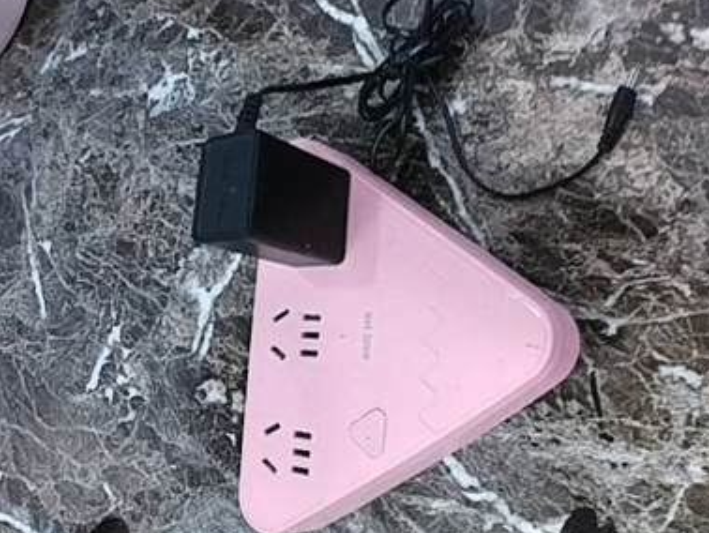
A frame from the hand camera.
i need the depth for pixel <509, 376>
In inches, please. Answer in JSON. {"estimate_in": 7.1}
Range to pixel <657, 391>, in inches? Answer in JSON. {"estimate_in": 8.1}
Estimate depth: pixel <687, 449>. In inches, please. Answer in JSON. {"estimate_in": 7.8}
Checking: how far is pixel <141, 522> from my camera right now, in inches? Answer in JSON. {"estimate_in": 11.0}
whats closer to the camera pixel <634, 451> or pixel <154, 365>
Answer in JSON. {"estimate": "pixel <634, 451>"}
